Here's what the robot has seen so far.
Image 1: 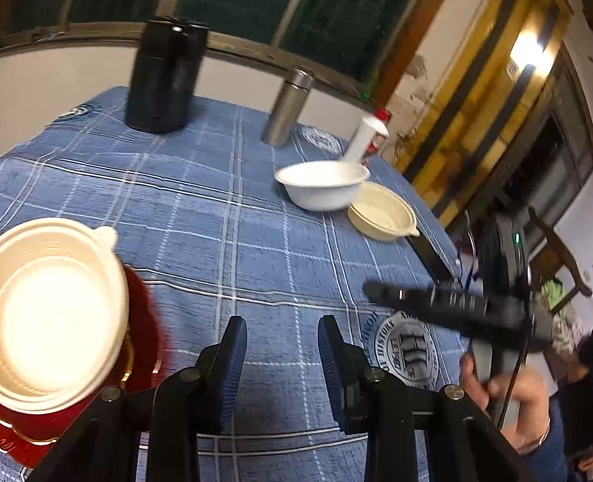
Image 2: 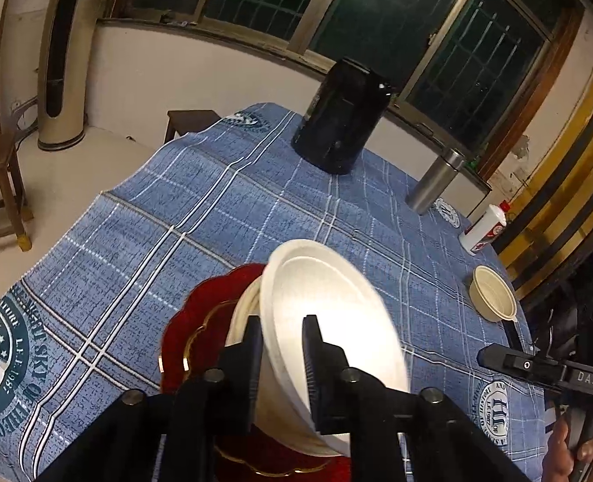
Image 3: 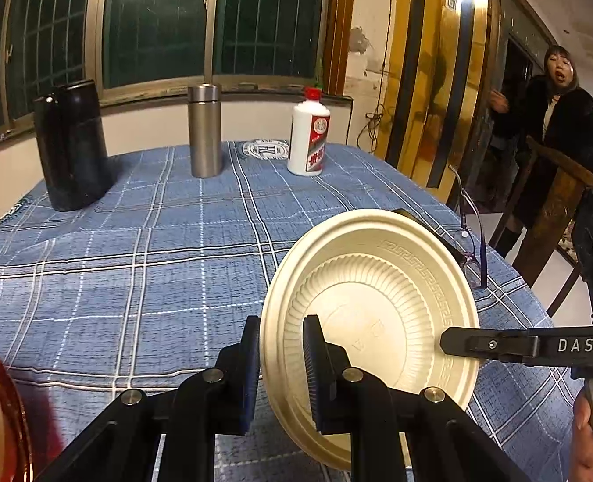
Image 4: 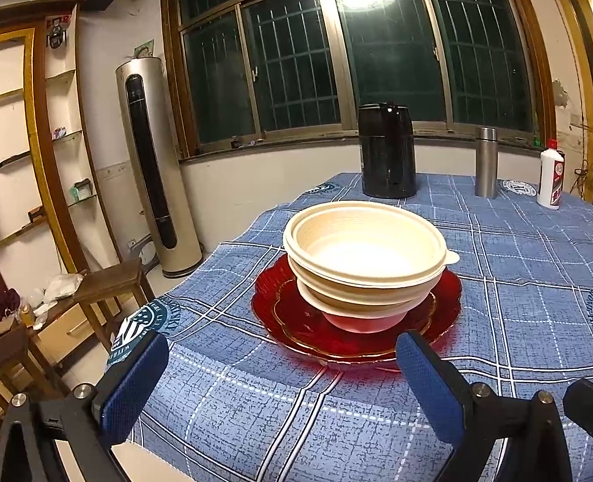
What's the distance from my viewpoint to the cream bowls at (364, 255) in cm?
28
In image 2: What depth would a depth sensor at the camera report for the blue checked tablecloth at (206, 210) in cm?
32
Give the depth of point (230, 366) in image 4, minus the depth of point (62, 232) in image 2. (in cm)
-74
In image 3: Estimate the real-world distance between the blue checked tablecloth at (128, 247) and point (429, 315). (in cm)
33
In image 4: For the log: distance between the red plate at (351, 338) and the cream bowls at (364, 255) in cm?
10
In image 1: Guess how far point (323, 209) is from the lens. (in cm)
41
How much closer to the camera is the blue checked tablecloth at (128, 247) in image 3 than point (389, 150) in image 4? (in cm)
30
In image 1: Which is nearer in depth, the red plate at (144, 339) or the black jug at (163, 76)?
red plate
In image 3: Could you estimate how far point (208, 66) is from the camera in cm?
111
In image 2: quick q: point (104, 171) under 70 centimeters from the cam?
no
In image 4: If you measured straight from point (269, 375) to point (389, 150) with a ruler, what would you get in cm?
56
